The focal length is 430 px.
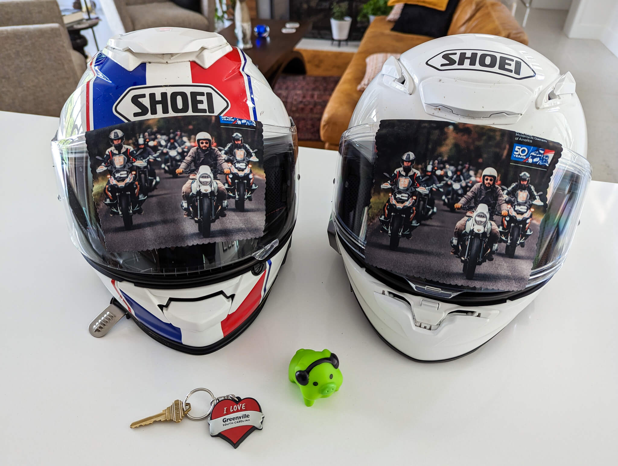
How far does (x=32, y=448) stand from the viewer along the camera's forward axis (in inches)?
24.1

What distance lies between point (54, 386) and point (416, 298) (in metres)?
0.60

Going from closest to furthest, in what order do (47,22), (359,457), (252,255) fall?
(359,457) < (252,255) < (47,22)

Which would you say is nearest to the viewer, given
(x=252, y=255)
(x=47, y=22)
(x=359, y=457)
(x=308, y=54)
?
(x=359, y=457)

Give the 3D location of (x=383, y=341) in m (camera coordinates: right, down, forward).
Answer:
(0.13, 0.20, 0.78)

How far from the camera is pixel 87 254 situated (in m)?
0.73

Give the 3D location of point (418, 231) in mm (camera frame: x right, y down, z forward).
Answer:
(163, -2, 645)

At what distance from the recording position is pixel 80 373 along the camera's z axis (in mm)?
712

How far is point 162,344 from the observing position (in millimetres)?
763

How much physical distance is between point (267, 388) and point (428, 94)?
1.78 feet

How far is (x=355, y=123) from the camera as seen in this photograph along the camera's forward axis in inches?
31.8

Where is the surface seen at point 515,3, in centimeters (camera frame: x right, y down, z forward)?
(185, -205, 387)

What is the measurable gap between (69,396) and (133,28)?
2956 millimetres

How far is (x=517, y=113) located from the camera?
67 centimetres

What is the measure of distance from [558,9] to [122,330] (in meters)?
6.00

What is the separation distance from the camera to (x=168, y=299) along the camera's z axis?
0.70 metres

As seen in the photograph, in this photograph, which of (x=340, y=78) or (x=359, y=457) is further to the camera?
(x=340, y=78)

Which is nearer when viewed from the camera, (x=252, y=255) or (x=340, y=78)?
(x=252, y=255)

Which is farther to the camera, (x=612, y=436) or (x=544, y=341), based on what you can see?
(x=544, y=341)

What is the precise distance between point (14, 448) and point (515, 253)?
2.55ft

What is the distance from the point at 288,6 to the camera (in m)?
4.10

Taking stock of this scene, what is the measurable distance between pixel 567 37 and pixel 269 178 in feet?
15.3

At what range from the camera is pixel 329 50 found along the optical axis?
13.0 feet
